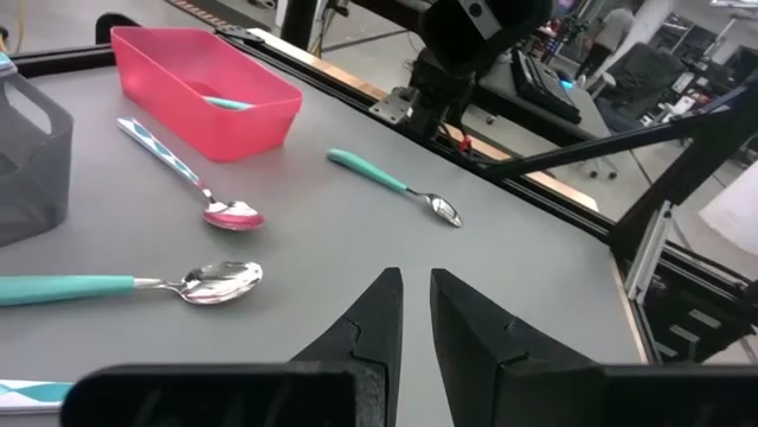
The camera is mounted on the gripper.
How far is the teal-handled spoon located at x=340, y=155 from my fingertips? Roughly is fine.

About 40 centimetres

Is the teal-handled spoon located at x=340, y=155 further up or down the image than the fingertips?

Up

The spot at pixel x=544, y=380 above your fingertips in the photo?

No

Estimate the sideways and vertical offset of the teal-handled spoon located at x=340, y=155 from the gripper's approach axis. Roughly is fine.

7 centimetres left, then 4 centimetres down

